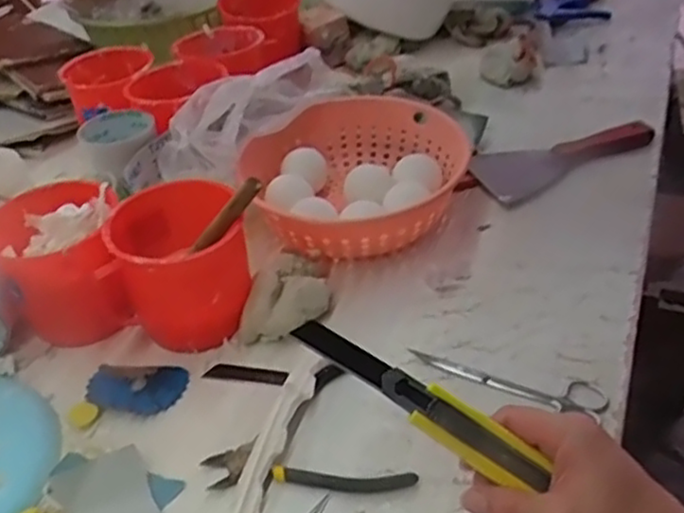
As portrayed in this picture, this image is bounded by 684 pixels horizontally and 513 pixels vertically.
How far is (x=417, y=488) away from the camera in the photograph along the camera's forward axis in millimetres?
487

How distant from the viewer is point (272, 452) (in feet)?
1.63

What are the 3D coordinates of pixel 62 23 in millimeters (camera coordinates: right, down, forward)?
(-514, -429, 1252)

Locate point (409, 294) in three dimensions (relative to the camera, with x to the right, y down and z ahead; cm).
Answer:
(6.1, 3.5, 64.0)

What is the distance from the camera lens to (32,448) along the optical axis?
1.721ft

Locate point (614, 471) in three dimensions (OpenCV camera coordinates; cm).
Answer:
(16.0, 12.6, 41.6)

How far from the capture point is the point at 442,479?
48.9 cm

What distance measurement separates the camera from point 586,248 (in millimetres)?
663

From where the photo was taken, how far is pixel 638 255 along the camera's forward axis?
2.134 ft

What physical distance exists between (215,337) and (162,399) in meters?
0.07

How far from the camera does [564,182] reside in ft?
2.40

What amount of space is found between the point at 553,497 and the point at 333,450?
16.7 centimetres

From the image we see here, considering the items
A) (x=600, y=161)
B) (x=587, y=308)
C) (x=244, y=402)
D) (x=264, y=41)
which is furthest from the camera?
(x=264, y=41)

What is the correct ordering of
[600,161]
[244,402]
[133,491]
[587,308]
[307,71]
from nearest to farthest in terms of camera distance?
[133,491] → [244,402] → [587,308] → [600,161] → [307,71]

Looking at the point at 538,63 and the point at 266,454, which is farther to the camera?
the point at 538,63

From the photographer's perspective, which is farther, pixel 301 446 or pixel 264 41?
pixel 264 41

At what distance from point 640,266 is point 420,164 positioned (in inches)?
8.94

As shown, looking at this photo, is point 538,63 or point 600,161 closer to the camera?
point 600,161

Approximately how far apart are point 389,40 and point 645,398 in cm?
83.6

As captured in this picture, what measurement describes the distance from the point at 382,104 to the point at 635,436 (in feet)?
3.00

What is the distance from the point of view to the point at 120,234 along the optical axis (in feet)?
1.95

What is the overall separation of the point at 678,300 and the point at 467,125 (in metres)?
0.87

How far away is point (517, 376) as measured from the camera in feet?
1.81
